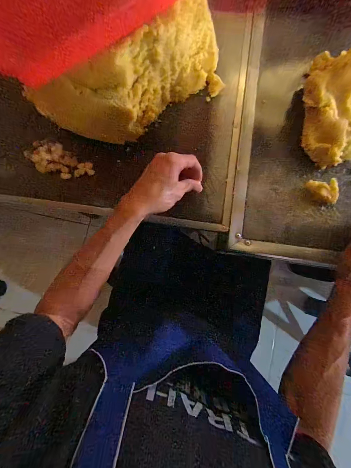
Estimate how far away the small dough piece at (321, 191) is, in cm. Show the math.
Endpoints: (304, 188), (339, 188)
Physical size: about 6.1 cm
Apparent size = 339 - 304 = 35 px
Focal length: about 230 px
Distance from the camera = focal length * physical size / apparent size = 230 * 6.1 / 35 = 40.1 cm
